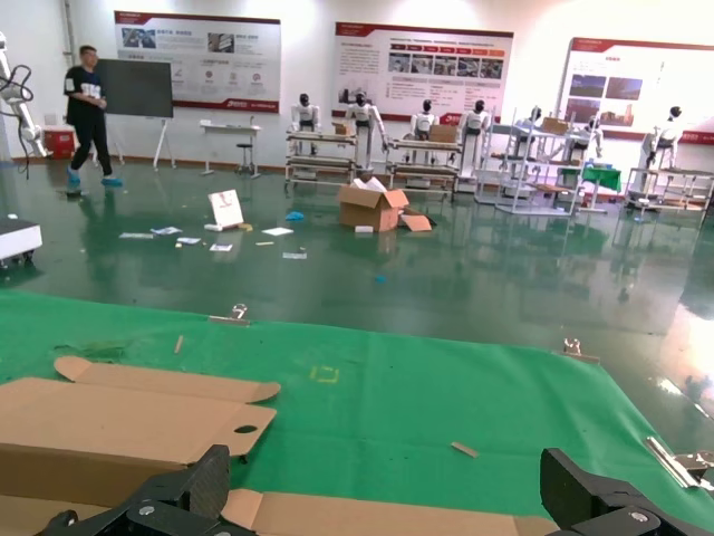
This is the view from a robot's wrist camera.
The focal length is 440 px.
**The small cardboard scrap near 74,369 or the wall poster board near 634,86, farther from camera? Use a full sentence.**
Of the small cardboard scrap near 74,369 and the wall poster board near 634,86, the camera is farther from the wall poster board.

